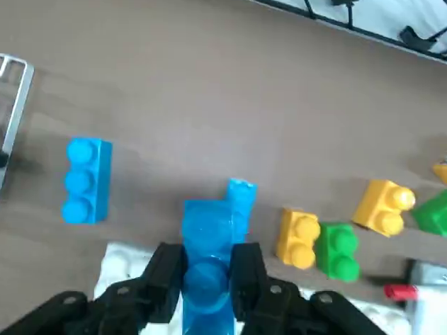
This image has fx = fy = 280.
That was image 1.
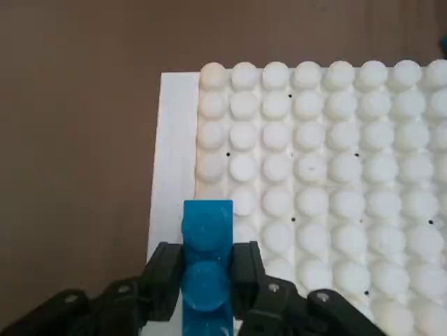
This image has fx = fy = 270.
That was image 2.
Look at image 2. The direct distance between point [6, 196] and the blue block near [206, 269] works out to twenty-eight centimetres.
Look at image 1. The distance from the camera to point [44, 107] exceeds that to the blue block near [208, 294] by twenty-one centimetres.
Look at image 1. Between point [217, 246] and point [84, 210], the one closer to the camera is point [217, 246].
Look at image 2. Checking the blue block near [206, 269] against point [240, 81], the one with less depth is the blue block near [206, 269].
